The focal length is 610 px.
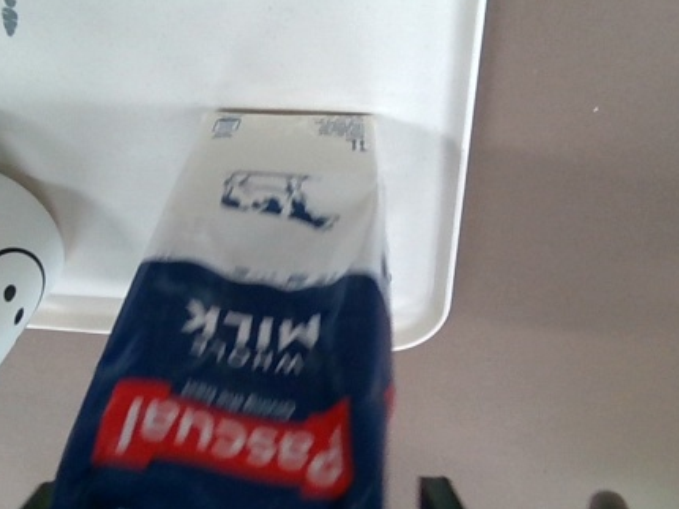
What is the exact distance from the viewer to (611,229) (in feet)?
0.96

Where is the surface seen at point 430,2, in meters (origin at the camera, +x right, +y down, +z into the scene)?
(0.034, -0.095, 0.235)

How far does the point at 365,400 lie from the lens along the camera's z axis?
143mm

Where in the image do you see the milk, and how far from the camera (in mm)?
(251,361), 148 mm

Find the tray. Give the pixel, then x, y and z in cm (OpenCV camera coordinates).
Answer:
(172,29), at (-6.9, -9.3, 25.0)

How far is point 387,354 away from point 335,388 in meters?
0.03

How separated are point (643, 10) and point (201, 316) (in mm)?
197

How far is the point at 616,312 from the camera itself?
320mm

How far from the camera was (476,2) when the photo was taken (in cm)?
23.3

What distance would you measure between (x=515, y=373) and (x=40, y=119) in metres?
0.28

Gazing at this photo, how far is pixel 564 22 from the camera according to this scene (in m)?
0.24

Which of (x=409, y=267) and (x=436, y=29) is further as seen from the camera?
(x=409, y=267)

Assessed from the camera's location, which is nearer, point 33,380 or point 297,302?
point 297,302

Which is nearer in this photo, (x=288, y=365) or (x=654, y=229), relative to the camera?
(x=288, y=365)

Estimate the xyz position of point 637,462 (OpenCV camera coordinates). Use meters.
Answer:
(0.182, 0.128, 0.388)

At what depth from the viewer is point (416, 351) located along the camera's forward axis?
35.1 cm

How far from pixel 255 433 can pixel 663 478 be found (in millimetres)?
357

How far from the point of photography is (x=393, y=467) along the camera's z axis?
41.9 centimetres

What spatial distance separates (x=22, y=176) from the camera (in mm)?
299
